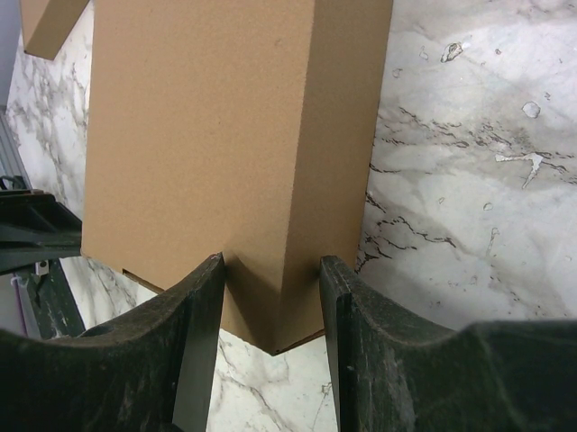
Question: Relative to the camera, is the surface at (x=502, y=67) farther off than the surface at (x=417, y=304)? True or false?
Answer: false

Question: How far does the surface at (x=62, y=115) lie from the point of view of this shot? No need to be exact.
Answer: 0.45 m

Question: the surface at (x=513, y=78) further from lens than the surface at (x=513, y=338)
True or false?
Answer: true

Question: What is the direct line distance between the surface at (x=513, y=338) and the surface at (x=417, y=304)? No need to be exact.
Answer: 0.14 m

